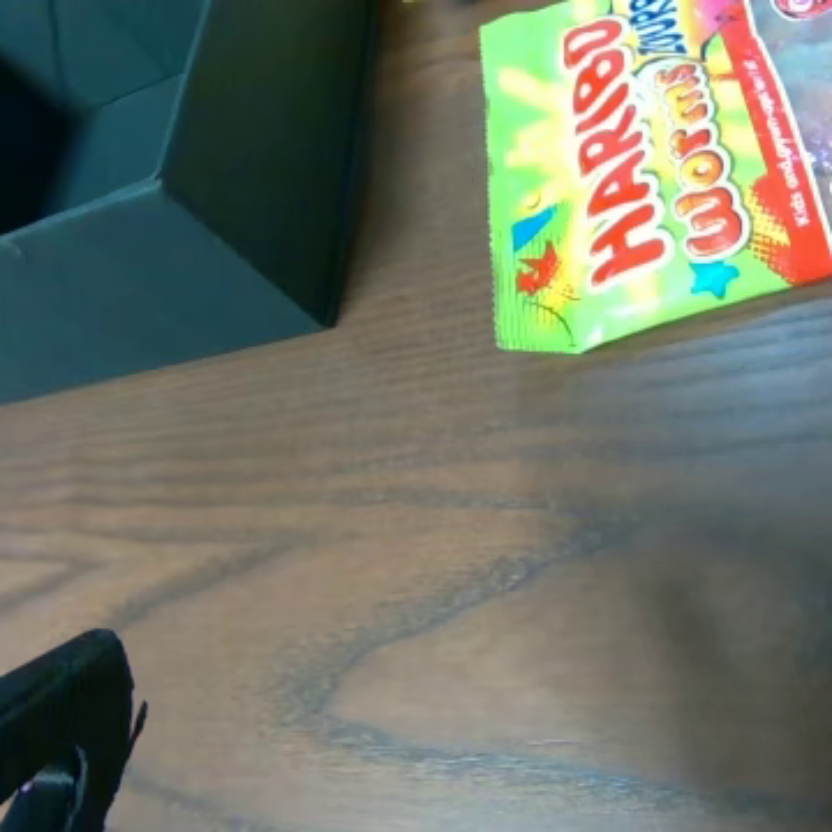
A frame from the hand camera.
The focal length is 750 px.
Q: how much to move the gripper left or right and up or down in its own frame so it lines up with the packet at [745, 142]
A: 7.0 cm right, 5.4 cm up
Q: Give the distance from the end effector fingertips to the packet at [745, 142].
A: 16.7 cm
